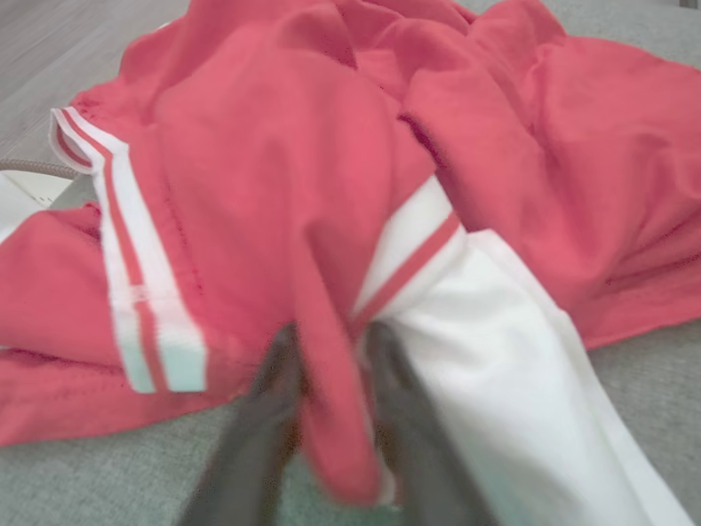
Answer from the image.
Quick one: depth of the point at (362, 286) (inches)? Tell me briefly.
The estimated depth of the point at (362, 286) from the camera is 3.7 inches.
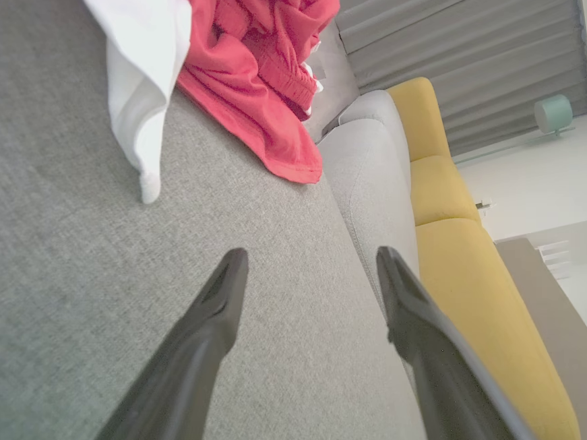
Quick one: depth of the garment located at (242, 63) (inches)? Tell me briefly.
The estimated depth of the garment located at (242, 63) from the camera is 8.2 inches.
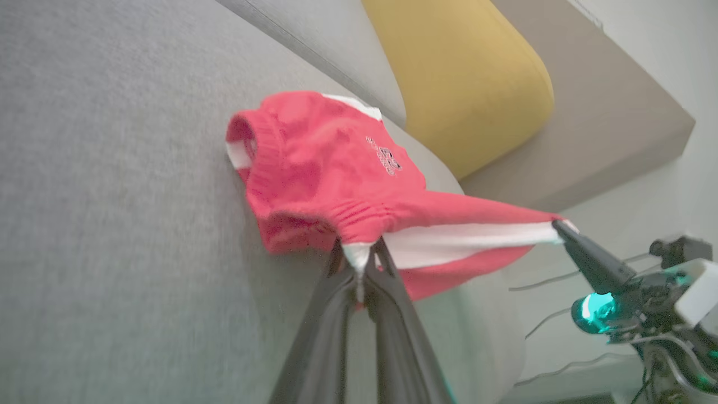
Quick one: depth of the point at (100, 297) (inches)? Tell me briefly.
The estimated depth of the point at (100, 297) from the camera is 4.5 inches.
